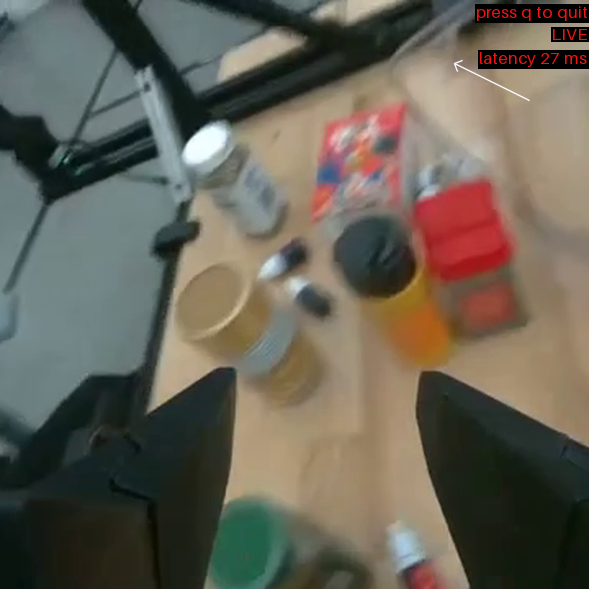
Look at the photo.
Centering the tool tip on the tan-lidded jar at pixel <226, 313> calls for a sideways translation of 50 mm left.
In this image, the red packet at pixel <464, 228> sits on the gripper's right.
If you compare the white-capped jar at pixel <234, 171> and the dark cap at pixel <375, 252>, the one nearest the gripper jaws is the dark cap.
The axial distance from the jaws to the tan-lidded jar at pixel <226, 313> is 220 mm.
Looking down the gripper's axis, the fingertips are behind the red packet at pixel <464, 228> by 205 mm.
